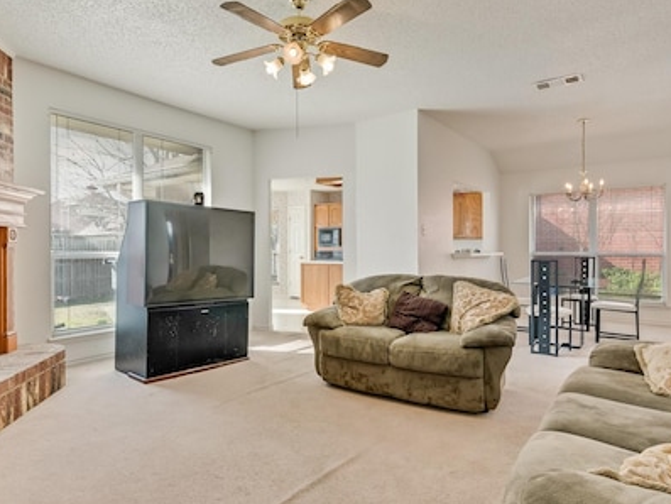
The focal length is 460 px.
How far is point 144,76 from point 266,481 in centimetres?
369

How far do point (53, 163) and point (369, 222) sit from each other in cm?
346

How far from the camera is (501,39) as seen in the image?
3525mm

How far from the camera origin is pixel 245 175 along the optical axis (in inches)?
248

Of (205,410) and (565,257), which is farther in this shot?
(565,257)

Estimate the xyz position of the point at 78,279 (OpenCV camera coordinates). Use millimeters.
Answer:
(-2504, 270, 4385)

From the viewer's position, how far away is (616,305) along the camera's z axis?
5445 millimetres

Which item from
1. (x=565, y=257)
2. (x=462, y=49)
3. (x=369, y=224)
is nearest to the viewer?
(x=462, y=49)

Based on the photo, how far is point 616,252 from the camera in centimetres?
726

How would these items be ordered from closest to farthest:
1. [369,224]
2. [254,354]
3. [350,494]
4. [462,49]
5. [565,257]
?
[350,494] < [462,49] < [254,354] < [369,224] < [565,257]

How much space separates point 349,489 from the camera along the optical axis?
216 centimetres

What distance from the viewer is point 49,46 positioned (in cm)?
356

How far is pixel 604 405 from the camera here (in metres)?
1.99

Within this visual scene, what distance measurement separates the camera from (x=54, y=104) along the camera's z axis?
13.4ft

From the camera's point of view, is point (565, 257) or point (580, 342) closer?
point (580, 342)

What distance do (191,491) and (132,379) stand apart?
208cm

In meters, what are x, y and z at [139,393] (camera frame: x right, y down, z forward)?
(-1.53, 1.10, 3.54)

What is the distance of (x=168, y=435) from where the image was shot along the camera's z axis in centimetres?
275

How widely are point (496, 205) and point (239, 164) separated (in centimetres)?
432

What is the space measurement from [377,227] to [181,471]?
3.89 m

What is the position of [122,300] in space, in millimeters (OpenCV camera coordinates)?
(-1951, 438, 4140)

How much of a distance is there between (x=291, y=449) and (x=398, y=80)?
3364 mm

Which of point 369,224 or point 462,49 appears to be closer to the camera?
point 462,49
